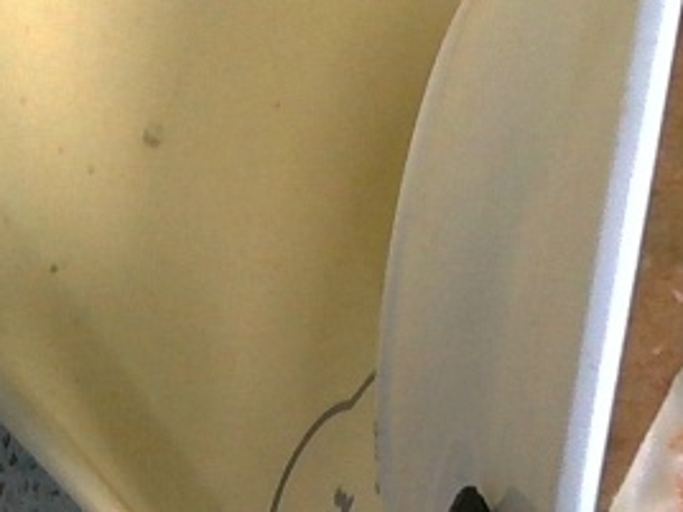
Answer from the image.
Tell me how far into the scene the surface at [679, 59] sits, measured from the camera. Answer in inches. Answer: Roughly 3.2 in.
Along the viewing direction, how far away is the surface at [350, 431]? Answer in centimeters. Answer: Roughly 20.0 cm.
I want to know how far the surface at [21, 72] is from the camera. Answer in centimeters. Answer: Roughly 12.3 cm.
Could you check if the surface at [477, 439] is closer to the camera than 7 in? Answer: Yes.
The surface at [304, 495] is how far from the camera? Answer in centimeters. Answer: Roughly 19.2 cm.
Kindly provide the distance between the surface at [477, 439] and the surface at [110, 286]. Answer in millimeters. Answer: Roughly 65 mm.
